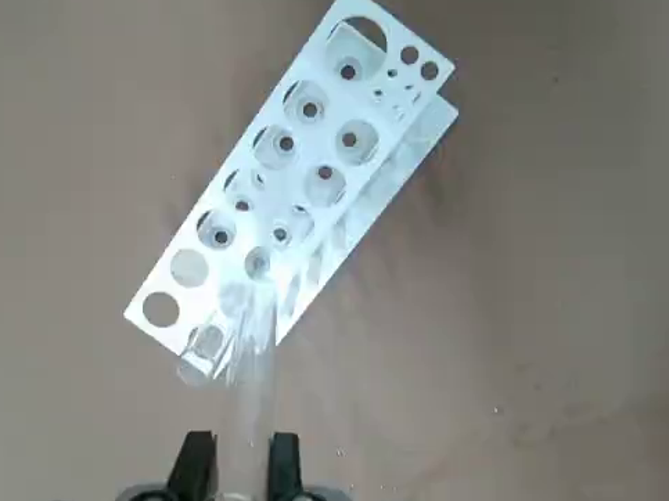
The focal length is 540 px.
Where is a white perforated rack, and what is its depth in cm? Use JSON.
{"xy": [292, 176], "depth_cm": 29.2}
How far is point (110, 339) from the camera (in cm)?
43.9
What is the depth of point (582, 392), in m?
0.411
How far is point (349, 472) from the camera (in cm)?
45.0
